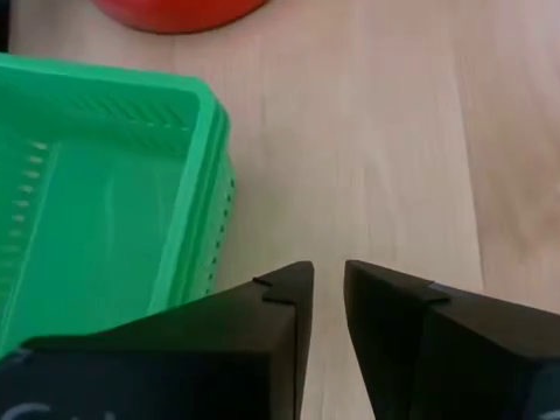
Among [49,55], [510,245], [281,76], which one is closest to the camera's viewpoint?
[510,245]

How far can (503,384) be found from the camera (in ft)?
0.136

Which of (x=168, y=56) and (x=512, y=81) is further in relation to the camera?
(x=168, y=56)

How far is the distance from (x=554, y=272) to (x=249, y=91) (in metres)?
0.139

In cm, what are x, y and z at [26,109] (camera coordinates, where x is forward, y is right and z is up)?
(15.5, -10.2, 4.1)

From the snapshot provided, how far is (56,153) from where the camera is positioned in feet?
0.586

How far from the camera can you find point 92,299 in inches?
6.47

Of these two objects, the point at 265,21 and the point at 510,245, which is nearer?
the point at 510,245

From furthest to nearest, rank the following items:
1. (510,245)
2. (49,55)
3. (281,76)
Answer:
(49,55) → (281,76) → (510,245)

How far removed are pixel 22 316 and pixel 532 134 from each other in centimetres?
22.6

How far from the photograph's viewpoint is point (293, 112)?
6.24 inches

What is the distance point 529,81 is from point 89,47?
0.636 feet

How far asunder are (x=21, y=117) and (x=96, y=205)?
0.150ft

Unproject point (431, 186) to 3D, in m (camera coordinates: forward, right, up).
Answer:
(0.145, 0.059, 0.009)

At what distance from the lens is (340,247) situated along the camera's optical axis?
0.147 metres

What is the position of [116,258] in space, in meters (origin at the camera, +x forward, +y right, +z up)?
(0.165, -0.071, -0.021)

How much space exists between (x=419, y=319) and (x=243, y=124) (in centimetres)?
12.0

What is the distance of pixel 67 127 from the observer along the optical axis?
16.5 centimetres

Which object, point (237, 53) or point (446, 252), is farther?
point (237, 53)

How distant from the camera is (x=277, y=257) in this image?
15.1 centimetres

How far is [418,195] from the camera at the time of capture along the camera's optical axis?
0.145 metres

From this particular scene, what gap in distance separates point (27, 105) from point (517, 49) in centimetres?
19.7

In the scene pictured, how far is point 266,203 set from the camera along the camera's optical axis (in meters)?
0.154
